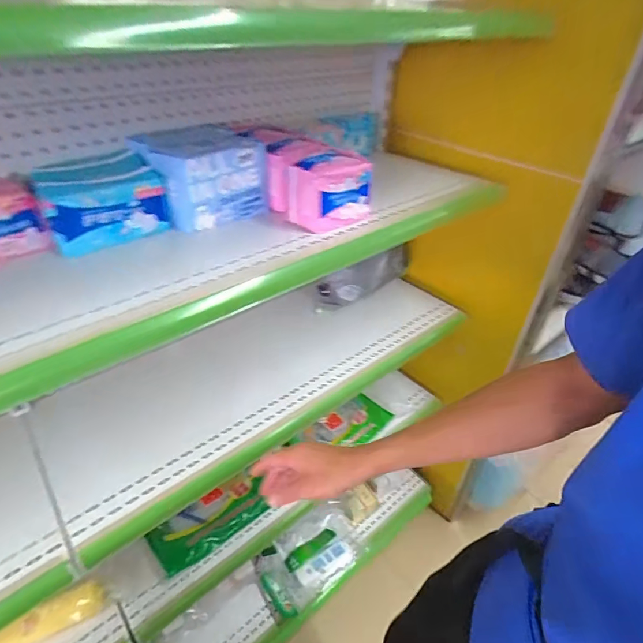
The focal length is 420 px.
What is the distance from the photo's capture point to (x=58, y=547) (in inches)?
22.40

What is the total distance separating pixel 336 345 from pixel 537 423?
0.632 metres

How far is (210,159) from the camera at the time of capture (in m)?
0.592

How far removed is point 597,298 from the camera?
0.362m

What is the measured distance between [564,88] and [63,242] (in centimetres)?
75.3

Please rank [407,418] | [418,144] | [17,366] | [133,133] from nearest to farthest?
1. [17,366]
2. [133,133]
3. [418,144]
4. [407,418]

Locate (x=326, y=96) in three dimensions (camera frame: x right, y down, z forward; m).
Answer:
(0.010, -0.472, 0.876)

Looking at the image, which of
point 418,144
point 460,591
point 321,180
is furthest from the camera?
point 418,144

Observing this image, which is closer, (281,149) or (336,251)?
(336,251)

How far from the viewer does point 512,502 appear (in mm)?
1341

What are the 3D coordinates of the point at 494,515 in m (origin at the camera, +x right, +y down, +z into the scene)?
(0.560, 0.627, 1.349)

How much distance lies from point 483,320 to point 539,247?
10.21 inches

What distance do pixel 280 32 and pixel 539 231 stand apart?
3.148 feet

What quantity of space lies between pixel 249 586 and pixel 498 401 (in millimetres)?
1007

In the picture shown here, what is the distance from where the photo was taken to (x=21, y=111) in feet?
1.859

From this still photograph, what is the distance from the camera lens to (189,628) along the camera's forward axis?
107.3cm

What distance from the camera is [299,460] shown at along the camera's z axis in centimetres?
50.9

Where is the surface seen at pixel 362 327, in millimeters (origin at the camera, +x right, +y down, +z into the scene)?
(104, 15, 1052)

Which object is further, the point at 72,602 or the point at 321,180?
the point at 72,602

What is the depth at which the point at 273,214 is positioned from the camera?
0.694 metres

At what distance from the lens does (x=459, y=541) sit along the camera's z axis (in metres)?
1.350

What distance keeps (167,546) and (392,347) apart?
615mm

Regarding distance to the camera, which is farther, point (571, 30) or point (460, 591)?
point (460, 591)
